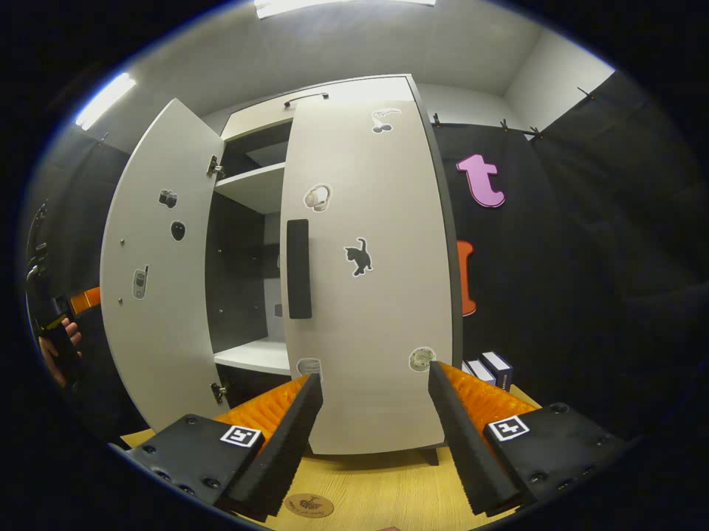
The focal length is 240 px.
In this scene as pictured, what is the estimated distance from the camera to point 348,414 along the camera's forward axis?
1.085ft

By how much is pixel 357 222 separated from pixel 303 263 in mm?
115

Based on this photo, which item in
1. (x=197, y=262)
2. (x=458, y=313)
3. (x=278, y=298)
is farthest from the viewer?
(x=278, y=298)

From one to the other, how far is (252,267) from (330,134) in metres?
0.496

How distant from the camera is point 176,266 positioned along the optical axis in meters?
0.395

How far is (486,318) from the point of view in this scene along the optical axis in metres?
0.803

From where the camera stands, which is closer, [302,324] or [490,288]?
[302,324]

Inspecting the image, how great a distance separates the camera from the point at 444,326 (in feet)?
1.092

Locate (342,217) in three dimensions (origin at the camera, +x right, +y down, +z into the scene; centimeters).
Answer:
(-2.0, -9.0, 37.8)

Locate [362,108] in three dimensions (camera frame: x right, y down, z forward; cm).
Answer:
(1.1, -39.9, 41.7)

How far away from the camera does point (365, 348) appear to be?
13.54 inches

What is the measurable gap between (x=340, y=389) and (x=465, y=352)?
2.234ft

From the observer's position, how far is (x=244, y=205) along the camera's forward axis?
65.5 centimetres

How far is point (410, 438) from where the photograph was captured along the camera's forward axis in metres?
0.308

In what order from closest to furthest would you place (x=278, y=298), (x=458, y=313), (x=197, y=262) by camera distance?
(x=458, y=313) → (x=197, y=262) → (x=278, y=298)

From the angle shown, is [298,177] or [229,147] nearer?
[298,177]

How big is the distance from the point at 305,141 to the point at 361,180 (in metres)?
0.174

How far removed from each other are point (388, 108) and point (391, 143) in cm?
12.9

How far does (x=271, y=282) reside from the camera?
74.8 centimetres

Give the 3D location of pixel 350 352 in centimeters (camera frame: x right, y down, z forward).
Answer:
(-0.8, 15.5, 34.6)

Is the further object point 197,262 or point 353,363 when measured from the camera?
point 197,262

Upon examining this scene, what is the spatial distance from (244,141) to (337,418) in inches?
31.23

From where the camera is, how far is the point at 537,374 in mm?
695
